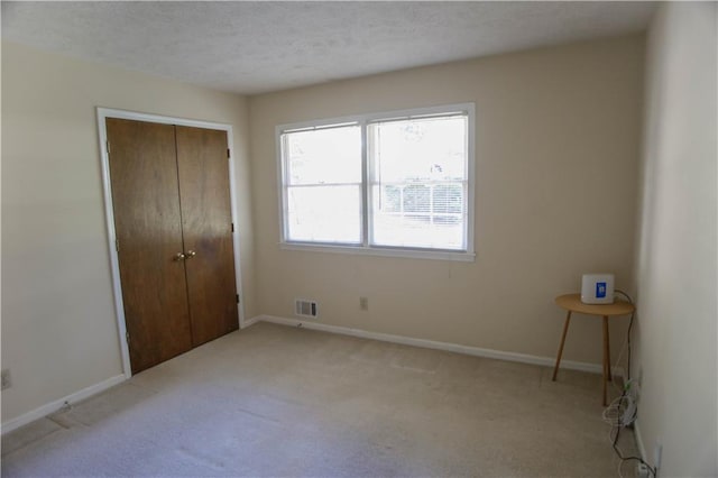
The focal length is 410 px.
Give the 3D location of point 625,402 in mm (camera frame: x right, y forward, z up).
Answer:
(1781, 2707, -1091)

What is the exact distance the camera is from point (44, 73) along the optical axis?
2.80 meters

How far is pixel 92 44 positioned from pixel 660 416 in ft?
13.0

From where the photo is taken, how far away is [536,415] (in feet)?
8.71

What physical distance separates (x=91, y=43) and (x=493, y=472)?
11.8 feet

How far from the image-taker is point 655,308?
218 cm

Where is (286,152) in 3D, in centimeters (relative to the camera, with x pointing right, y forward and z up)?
(-78, 439, 94)

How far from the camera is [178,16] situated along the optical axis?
2.33 m

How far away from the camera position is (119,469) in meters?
2.27

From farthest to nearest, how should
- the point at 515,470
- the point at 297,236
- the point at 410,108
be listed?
the point at 297,236 → the point at 410,108 → the point at 515,470

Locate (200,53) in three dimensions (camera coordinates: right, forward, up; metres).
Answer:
(-1.16, 2.96, 1.36)

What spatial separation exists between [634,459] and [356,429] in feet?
5.12

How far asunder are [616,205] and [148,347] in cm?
397

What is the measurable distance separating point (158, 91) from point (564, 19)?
10.5ft

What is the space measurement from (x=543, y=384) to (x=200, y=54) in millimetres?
3557

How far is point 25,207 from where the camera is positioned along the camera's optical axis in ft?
8.88

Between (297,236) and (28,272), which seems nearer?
(28,272)

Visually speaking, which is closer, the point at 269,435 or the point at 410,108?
the point at 269,435

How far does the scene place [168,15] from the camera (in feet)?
7.57

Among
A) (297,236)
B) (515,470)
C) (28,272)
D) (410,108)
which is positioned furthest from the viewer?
(297,236)

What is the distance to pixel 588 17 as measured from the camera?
2.50 m

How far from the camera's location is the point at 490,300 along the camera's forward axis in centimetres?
351

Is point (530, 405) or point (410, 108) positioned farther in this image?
point (410, 108)
